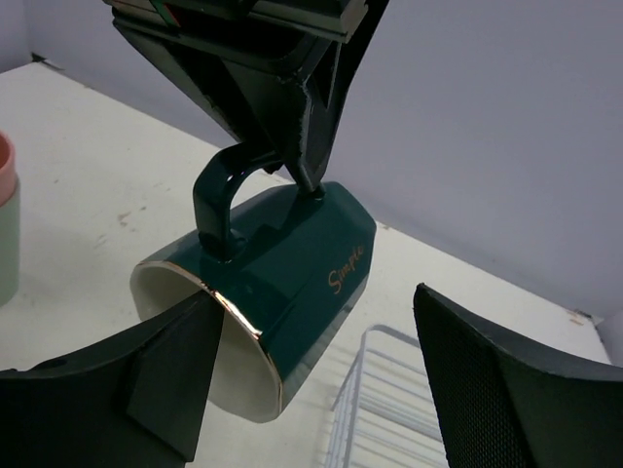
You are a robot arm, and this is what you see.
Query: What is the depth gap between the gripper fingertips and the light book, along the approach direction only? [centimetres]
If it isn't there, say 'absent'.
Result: absent
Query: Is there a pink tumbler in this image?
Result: Yes
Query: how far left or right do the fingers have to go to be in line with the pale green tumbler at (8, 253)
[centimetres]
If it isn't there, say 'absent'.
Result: Left: 26.1 cm
